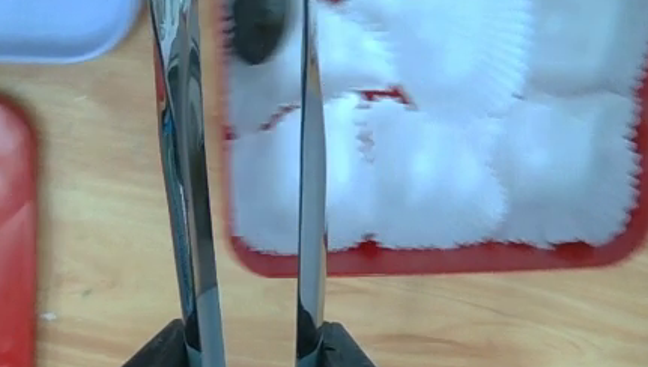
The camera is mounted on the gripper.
I'd like the distance from the camera to point 101,248. (Unit: inches)
Maybe 12.8 inches.
Camera-to-point 551,36 range (inches)?
Close to 12.1 inches.
Say the depth of point 508,166. (Unit: inches)
Looks like 12.7 inches.
What distance separates point 95,95 from point 101,248 (inches)?
About 3.1 inches, straight-line.
Checking: how far is point 405,87 from point 508,166 (inches)?
Just about 2.7 inches.
Point 95,95: less than 26 inches from camera?
yes
How far does point 405,87 lie from the point of view of this shot (inches)?
Maybe 11.6 inches.
Give the depth of point 77,276 relative to the camera. (Unit: inches)
Roughly 12.9 inches.
